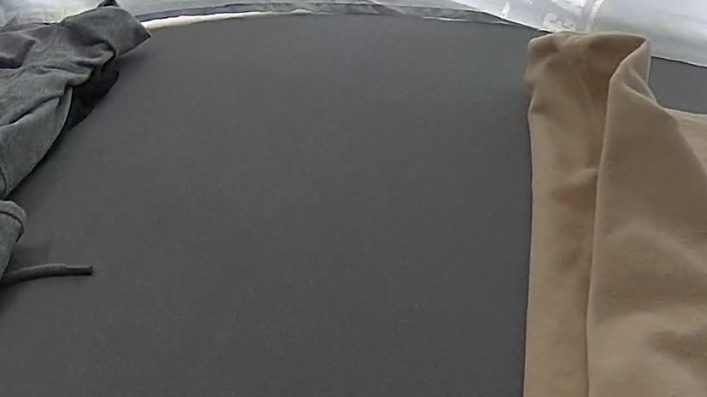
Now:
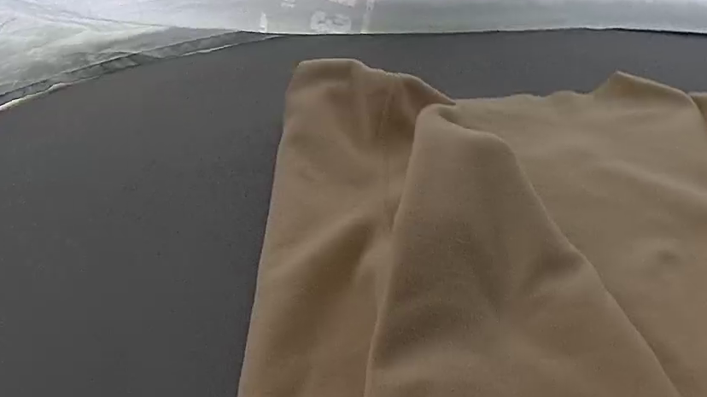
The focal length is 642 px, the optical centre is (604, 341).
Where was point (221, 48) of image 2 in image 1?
[458, 20]
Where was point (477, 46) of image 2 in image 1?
[671, 71]
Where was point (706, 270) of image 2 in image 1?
out of view
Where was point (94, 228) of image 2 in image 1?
[374, 127]
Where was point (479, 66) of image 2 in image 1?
[674, 86]
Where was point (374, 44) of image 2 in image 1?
hidden
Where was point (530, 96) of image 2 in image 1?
out of view
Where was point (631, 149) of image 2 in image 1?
out of view
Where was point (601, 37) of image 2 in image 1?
out of view
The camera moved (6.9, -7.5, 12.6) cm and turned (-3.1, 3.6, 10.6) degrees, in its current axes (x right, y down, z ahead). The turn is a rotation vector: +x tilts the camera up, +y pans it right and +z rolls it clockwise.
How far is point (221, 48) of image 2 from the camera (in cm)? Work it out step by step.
In image 1: (458, 20)
Lens distortion: too large to triangulate
Depth ≈ 39.6 cm
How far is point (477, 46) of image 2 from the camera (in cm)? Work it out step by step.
In image 1: (671, 71)
Lens distortion: too large to triangulate
Depth ≈ 42.2 cm
